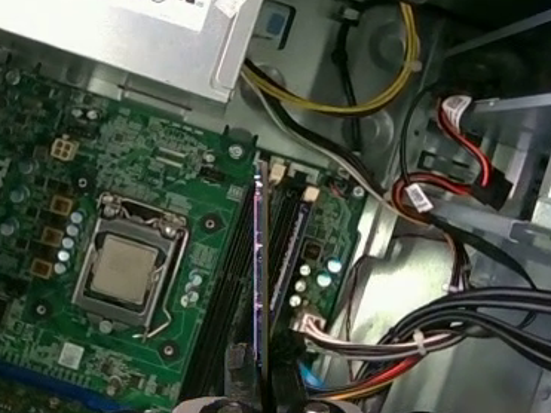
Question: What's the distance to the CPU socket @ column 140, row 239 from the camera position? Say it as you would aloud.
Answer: thirty-three centimetres

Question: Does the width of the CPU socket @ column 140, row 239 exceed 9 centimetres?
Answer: nope

